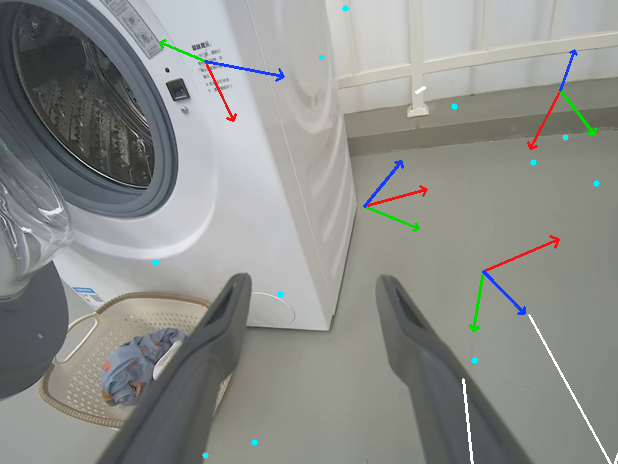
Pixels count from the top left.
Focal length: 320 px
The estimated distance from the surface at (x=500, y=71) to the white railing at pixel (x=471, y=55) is 16.5 cm.
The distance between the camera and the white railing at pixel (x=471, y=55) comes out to 96.3 cm.
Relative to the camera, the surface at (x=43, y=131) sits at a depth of 50.7 cm.
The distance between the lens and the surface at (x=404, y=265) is 68.1 cm.
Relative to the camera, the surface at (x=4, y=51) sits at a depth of 42.5 cm.
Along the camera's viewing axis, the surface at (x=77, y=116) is 58.9 cm out.
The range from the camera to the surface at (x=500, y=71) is 104.9 cm.
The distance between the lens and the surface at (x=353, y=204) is 80.8 cm.
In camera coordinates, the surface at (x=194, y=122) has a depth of 37.4 cm.
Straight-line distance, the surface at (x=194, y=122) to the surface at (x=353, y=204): 50.4 cm.
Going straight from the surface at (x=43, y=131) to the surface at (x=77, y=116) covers 9.8 cm.
